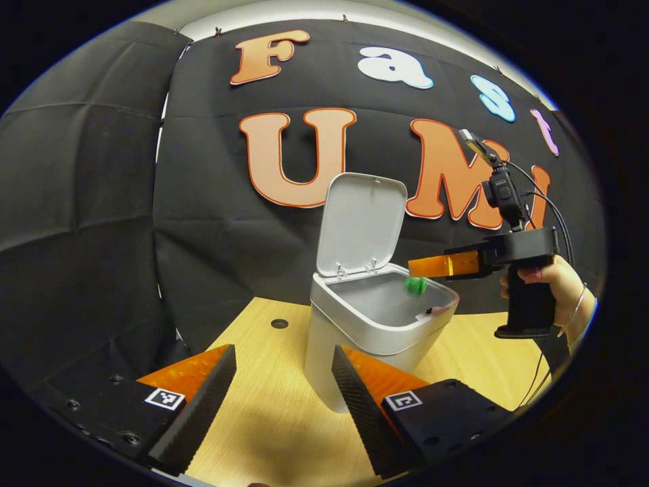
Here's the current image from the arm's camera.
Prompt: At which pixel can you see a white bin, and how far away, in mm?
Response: <363, 339>, 263 mm

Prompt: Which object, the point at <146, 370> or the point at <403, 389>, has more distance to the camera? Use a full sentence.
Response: Looking at the point at <146, 370> and the point at <403, 389>, the one further back is the point at <146, 370>.

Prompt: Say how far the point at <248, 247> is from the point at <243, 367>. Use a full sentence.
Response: The actual distance between the point at <248, 247> and the point at <243, 367> is close to 406 mm.

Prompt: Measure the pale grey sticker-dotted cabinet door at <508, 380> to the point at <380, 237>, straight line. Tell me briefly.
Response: I can't spot any pale grey sticker-dotted cabinet door.

